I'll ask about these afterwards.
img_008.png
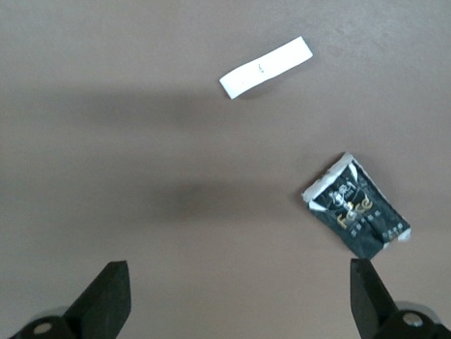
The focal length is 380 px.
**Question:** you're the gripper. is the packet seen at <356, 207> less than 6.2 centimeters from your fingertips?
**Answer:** no

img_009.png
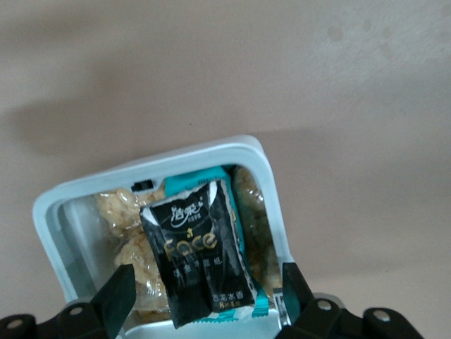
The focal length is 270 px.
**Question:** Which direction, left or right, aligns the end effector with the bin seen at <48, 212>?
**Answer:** left

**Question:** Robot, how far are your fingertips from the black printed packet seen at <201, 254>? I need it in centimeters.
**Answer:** 1.7

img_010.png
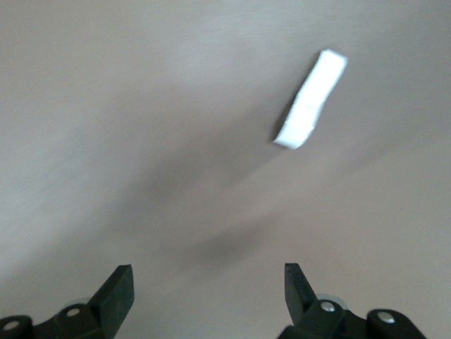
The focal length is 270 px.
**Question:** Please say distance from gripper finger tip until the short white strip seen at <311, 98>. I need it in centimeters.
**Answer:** 13.7

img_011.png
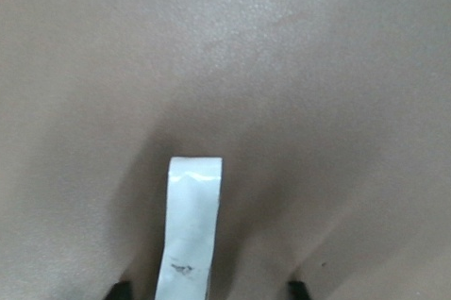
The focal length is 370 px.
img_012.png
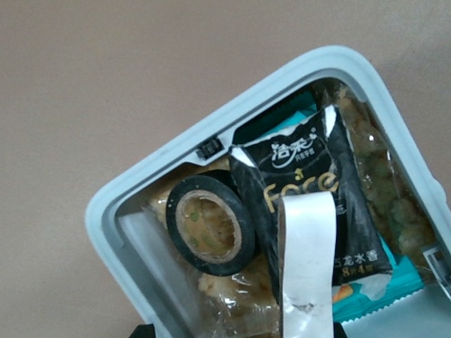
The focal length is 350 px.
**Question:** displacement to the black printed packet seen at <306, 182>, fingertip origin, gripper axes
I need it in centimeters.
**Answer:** right 2.8; up 7.2; back 1.2

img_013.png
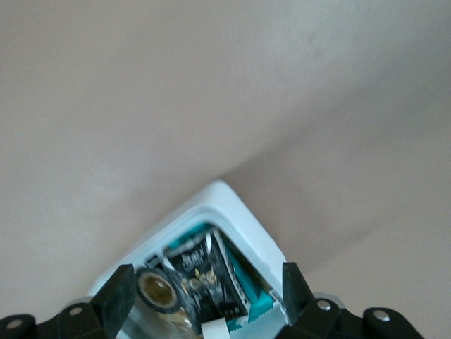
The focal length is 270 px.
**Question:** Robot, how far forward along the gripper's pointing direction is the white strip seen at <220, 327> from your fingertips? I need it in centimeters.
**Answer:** 6.1

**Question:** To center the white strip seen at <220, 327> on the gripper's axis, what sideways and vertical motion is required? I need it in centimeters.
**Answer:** right 0.5; down 8.3

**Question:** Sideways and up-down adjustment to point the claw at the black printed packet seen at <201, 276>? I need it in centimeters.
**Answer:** left 1.1; down 3.7

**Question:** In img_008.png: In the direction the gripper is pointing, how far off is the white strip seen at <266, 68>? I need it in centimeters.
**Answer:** 13.8

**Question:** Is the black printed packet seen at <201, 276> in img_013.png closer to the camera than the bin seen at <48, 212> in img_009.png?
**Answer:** no

